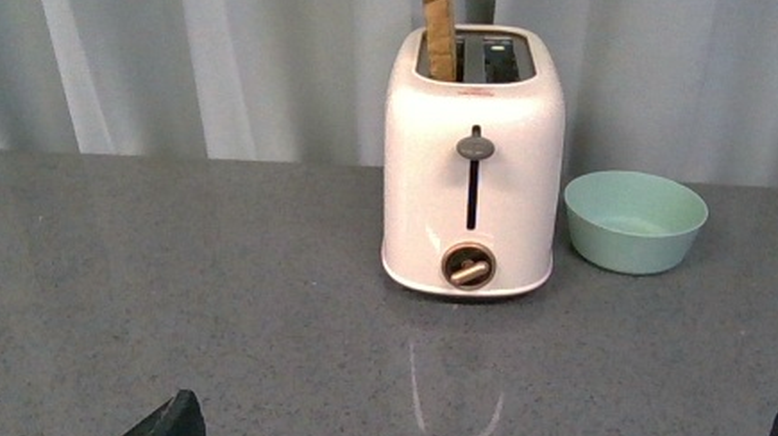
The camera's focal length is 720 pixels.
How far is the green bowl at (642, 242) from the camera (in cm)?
60.7
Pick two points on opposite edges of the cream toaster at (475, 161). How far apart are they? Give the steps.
Actual span ≈ 12.3 cm
Edge pixels: (386, 159), (561, 163)
Apparent span = √((561 - 386)² + (163 - 159)²) = 175 px
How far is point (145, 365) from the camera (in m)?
0.49
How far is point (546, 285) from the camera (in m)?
0.58
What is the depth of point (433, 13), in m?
0.52
